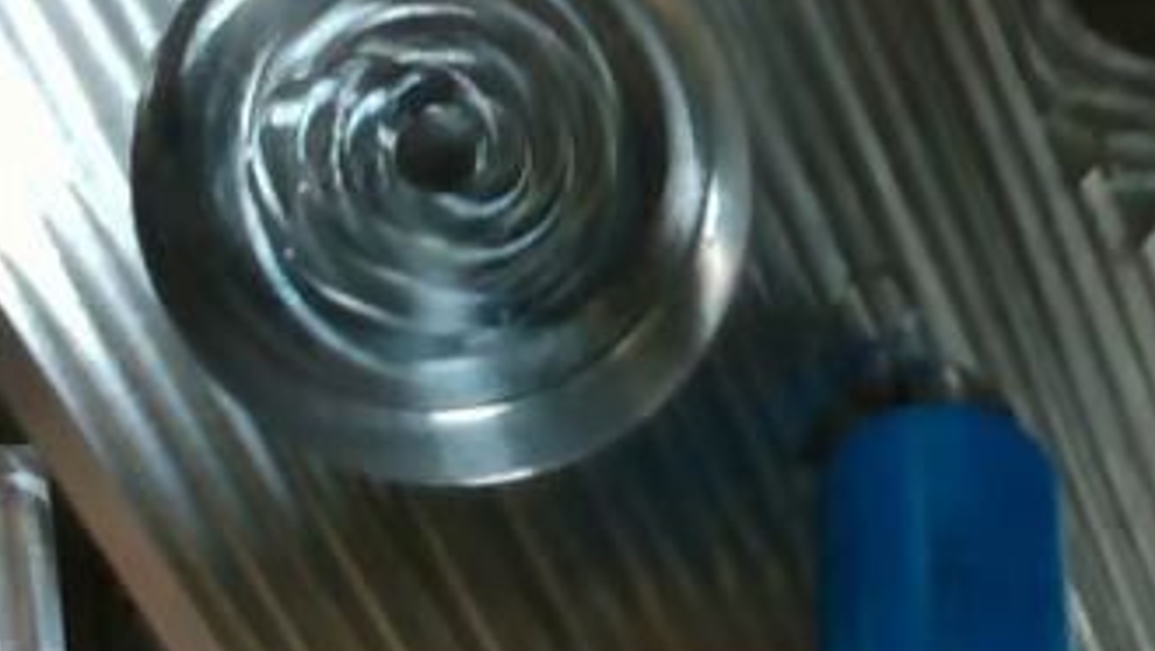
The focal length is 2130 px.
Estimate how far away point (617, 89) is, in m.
0.147
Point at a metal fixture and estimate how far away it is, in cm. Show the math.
Location: (442, 159)
Endpoints: (134, 182), (747, 182)
Span in pixels = 747 − 134 = 613 px
Real span ≈ 4.1 cm
Distance = focal length × real span ÷ span in pixels = 2130 × 4.1 ÷ 613 = 14.2 cm
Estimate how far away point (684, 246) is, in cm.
15.1
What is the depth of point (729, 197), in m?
0.150
